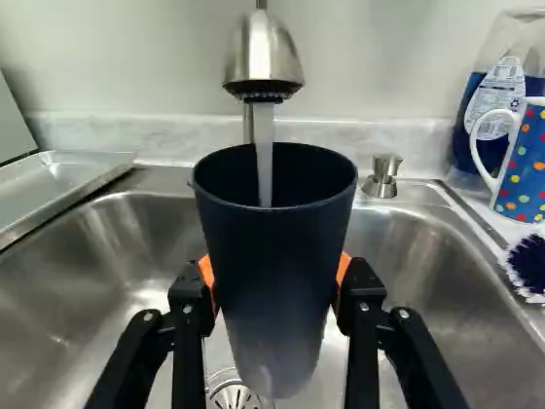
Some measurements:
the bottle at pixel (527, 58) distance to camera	276 mm
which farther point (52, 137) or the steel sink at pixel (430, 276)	point (52, 137)
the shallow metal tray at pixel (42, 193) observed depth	370 mm
